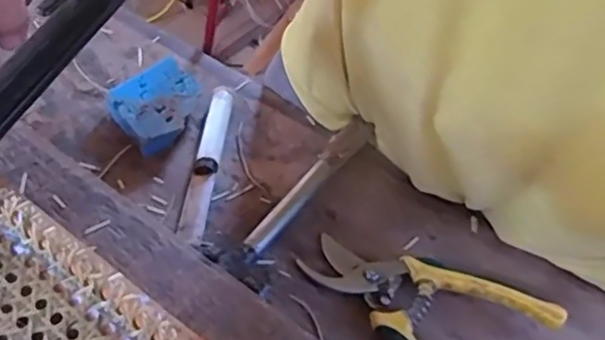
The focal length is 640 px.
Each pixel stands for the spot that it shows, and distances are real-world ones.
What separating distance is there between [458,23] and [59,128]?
0.430 m

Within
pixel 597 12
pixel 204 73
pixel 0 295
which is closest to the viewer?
pixel 597 12

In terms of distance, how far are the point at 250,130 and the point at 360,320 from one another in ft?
0.713

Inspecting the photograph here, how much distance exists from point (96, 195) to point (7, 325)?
0.405 feet

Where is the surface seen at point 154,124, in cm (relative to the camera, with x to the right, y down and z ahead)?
(-14.1, -4.3, 59.0)

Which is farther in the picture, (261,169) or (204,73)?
(204,73)

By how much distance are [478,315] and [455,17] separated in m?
0.316

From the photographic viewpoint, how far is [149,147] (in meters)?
0.589

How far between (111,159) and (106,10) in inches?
7.00

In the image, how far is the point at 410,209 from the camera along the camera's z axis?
0.607m

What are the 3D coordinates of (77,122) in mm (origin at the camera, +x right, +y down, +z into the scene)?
(-225, -47, 612)

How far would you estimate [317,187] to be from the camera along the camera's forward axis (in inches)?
23.35

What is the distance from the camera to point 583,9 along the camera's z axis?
24.3 cm

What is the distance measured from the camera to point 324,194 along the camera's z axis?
601 mm

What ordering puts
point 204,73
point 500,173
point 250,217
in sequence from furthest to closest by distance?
1. point 204,73
2. point 250,217
3. point 500,173

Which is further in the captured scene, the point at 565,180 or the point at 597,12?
the point at 565,180

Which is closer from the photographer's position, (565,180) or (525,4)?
(525,4)

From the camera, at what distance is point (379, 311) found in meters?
0.518

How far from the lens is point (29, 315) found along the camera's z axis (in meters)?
0.362

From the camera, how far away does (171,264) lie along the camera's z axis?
1.411 feet

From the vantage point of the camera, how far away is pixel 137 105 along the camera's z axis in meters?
0.605

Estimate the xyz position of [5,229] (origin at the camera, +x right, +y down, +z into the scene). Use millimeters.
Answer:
(-190, 38, 393)

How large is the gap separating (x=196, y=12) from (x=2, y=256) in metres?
1.771
